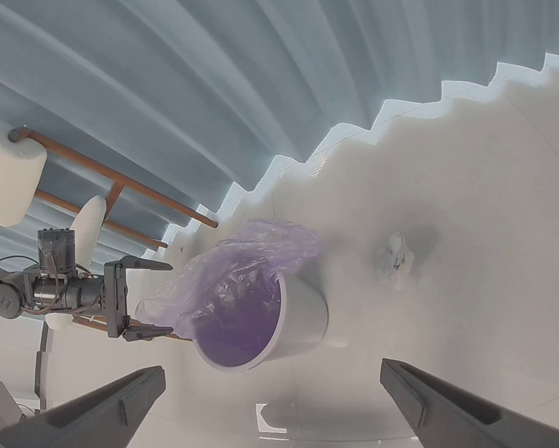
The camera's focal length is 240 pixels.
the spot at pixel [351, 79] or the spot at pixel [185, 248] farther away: The spot at pixel [185, 248]
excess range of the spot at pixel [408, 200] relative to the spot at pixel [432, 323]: 14.7 cm
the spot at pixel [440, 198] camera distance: 51.5 cm
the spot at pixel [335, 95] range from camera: 62.7 cm
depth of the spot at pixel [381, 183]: 62.4 cm
